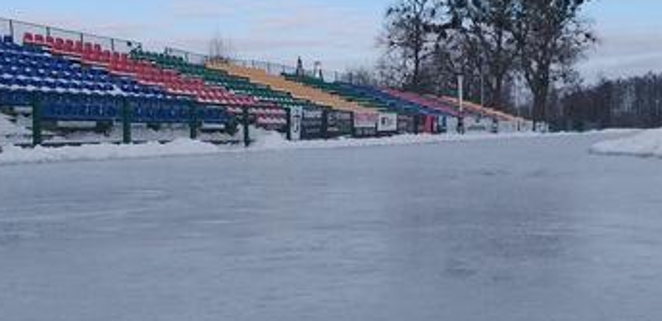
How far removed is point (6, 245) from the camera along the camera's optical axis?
6663 mm

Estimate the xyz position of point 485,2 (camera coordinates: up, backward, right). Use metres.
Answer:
(11.09, -68.61, 10.91)

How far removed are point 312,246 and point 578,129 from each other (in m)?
70.0

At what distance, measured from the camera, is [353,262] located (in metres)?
5.65

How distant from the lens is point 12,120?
77.8 feet

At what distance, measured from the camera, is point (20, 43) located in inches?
1329

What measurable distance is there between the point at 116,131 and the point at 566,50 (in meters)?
47.3

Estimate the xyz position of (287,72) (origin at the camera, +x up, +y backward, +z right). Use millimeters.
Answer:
(4714, -52461, -2292)

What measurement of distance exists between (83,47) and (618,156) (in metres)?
21.1

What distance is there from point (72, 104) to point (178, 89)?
432 inches

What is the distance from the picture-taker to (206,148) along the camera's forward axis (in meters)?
25.7

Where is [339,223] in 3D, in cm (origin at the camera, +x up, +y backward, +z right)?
(-51, -782, 7)

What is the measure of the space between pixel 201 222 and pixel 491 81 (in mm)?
63175

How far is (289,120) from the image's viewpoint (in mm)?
33132

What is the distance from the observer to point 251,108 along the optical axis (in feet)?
111

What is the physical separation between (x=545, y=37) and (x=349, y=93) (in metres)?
21.4

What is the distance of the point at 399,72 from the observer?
243ft

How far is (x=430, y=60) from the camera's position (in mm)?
70929
